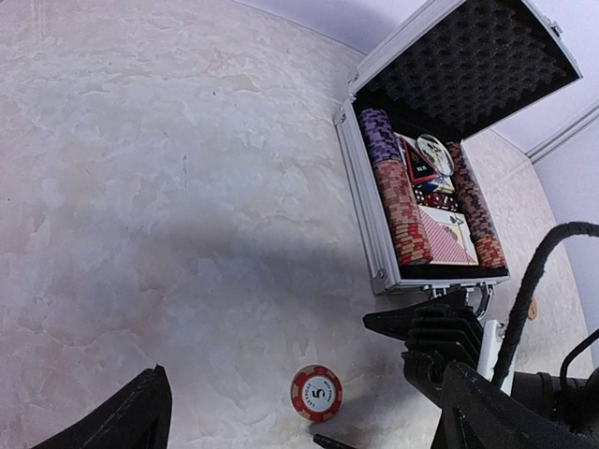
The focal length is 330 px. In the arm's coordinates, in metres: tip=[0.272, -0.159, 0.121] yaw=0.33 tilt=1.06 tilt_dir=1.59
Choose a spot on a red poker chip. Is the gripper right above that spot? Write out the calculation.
Red poker chip: at (316, 392)
Where the gripper would land: (215, 391)
Offset right in the image ~ 0.071 m
Offset up in the image ~ 0.001 m
Image right, in the arm's axes = (cos(yaw), sin(yaw)) = (cos(0.33), sin(0.33)) = (0.946, 0.324)
Image up, in the arm's axes = (-sin(yaw), cos(yaw)) = (-0.324, 0.946)
Move = offset right * image right + offset up * image up = 0.071 * (0.946, 0.324) + 0.001 * (-0.324, 0.946) = (0.067, 0.024) m
Goal = tip + move = (0.272, -0.159) + (0.067, 0.024) = (0.339, -0.135) m
Distance to move = sqrt(0.067**2 + 0.024**2) = 0.071 m
Lined up (within 0.02 m)? 0.071 >= 0.02, so no
